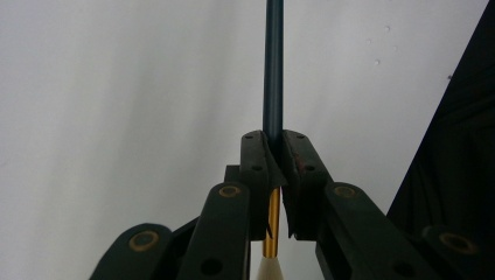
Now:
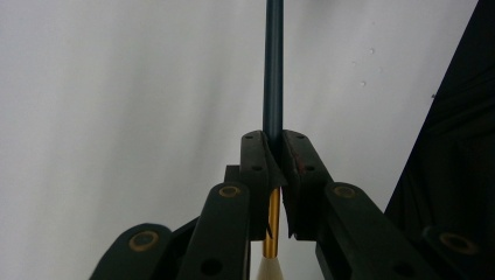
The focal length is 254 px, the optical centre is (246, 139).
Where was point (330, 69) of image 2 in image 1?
[344, 46]
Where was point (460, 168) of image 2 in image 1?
[472, 159]
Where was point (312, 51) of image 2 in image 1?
[326, 27]
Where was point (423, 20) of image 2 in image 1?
out of view
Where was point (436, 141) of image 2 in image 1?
[447, 131]
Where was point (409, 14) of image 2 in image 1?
out of view
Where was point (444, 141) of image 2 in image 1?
[456, 131]
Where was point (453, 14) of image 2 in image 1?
out of view
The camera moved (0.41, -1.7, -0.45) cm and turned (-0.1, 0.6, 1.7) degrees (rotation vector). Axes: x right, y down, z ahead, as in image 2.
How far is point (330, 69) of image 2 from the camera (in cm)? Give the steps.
Same point in image 1: (344, 46)
Lens distortion: small
Without the rotation = (344, 46) rotated by (0.1, -0.6, -1.7) degrees = (338, 43)
Disparity in y = 43 - 69 = -26 px
Pixels from centre = 43 - 139 = -96 px
Depth = (focal length * move down - pixels from centre * move ahead) / disparity = (254 * (-1.7) - (-96) * (-0.45)) / (-26) = (-431.8 - 43.2) / (-26) = -475 / (-26) = 18.3 cm
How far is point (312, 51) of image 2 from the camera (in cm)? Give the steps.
Same point in image 1: (326, 27)
Lens distortion: small
Without the rotation = (326, 27) rotated by (0.1, -0.6, -1.7) degrees = (320, 25)
Disparity in y = 25 - 51 = -26 px
Pixels from centre = 25 - 139 = -114 px
Depth = (focal length * move down - pixels from centre * move ahead) / disparity = (254 * (-1.7) - (-114) * (-0.45)) / (-26) = (-431.8 - 51.3) / (-26) = -483.1 / (-26) = 18.6 cm
